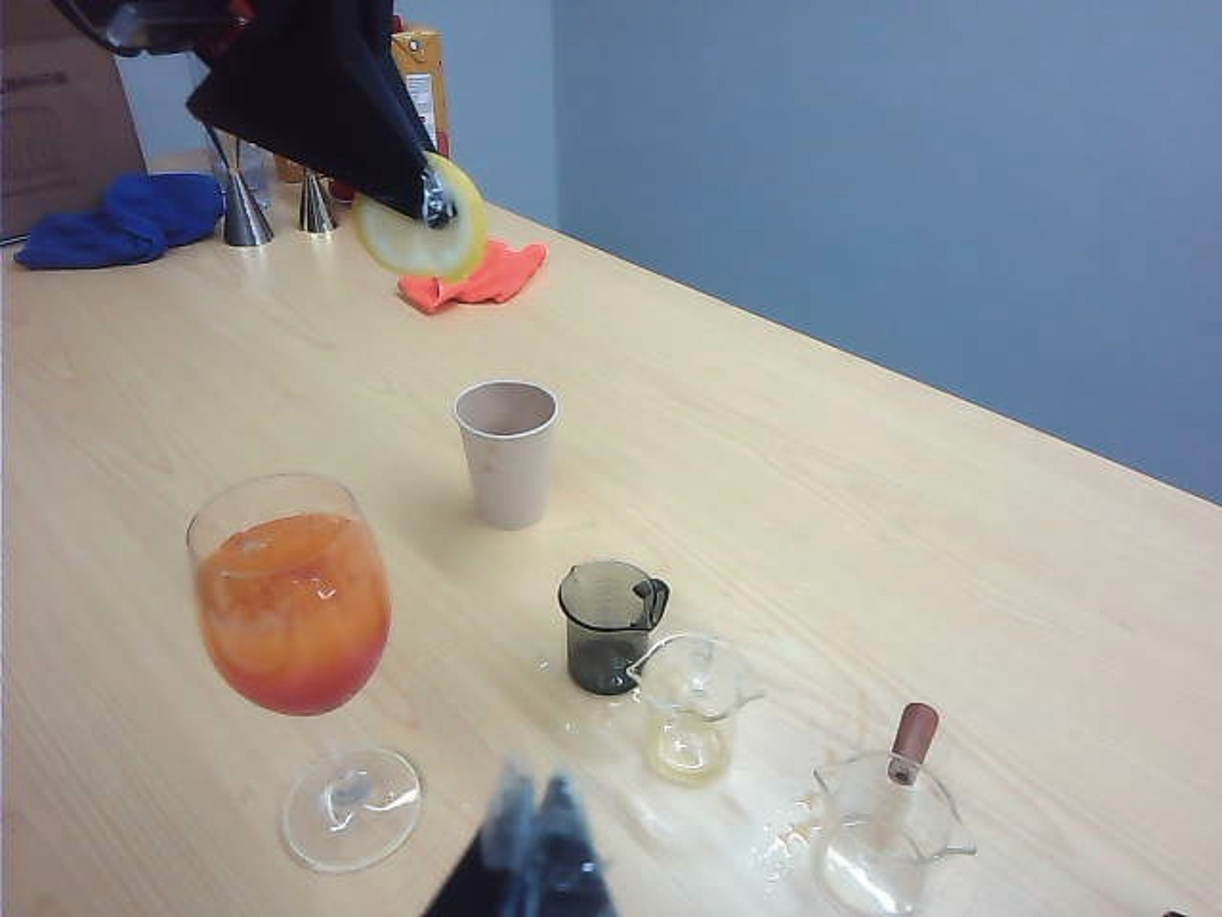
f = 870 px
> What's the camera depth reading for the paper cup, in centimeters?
66.3 centimeters.
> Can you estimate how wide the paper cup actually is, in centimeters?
5.8 centimeters.
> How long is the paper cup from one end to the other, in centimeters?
11.1 centimeters.
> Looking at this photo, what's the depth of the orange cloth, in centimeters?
99.5 centimeters.
